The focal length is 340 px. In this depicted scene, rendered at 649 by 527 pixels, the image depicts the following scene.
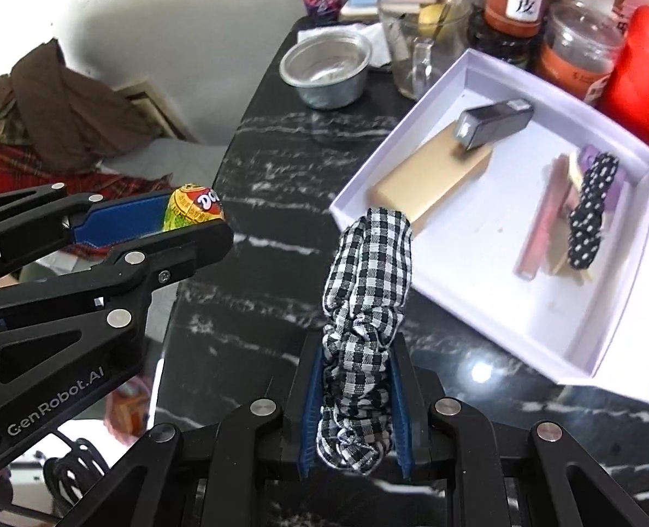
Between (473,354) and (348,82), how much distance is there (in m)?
0.272

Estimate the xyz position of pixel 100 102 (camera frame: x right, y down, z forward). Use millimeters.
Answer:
(-553, -375, 612)

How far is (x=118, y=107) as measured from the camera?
25.90 inches

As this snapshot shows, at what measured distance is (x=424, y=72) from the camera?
23.7 centimetres

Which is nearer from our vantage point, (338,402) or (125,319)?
(125,319)

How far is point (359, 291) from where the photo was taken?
0.109 m

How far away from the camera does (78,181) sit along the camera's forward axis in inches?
24.66

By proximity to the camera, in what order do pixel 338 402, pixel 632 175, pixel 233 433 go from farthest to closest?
pixel 632 175 → pixel 338 402 → pixel 233 433

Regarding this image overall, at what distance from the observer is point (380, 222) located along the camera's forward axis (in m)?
0.121

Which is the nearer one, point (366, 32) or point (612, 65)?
point (612, 65)

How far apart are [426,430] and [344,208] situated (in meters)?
0.201

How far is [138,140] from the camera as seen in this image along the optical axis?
71.5 centimetres

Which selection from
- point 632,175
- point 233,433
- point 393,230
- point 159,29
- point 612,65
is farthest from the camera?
point 159,29

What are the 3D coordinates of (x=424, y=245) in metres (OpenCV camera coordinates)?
(0.082, -0.015, 0.268)

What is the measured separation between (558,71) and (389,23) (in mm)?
173

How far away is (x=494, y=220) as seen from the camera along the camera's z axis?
0.846ft

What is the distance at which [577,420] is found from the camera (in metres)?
0.192

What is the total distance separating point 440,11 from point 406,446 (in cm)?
42.1

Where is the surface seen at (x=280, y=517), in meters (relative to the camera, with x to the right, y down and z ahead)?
(-0.043, 0.217, 0.227)

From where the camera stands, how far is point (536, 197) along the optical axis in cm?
25.4

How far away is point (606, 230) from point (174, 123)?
0.969 meters

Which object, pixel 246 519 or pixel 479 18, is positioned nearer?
pixel 246 519

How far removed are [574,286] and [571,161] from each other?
0.112m
